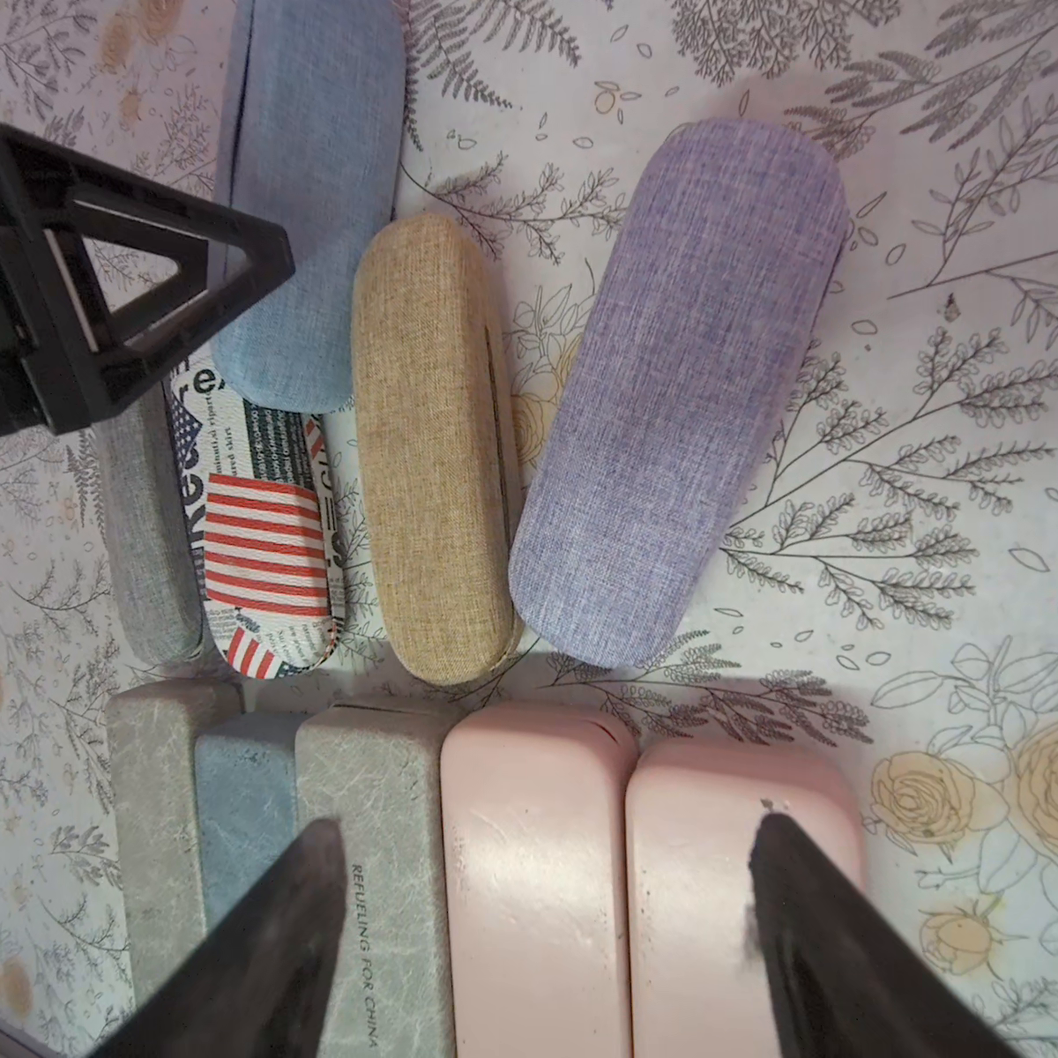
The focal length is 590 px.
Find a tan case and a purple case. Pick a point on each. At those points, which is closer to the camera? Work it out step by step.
Tan case: pixel (433, 448), depth ≈ 21.3 cm
Purple case: pixel (680, 393), depth ≈ 17.9 cm
Depths: 17.9 < 21.3
Closer: purple case
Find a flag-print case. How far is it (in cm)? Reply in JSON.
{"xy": [267, 549], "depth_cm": 25.4}
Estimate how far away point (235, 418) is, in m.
0.257
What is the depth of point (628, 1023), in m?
0.197
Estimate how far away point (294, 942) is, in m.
0.078
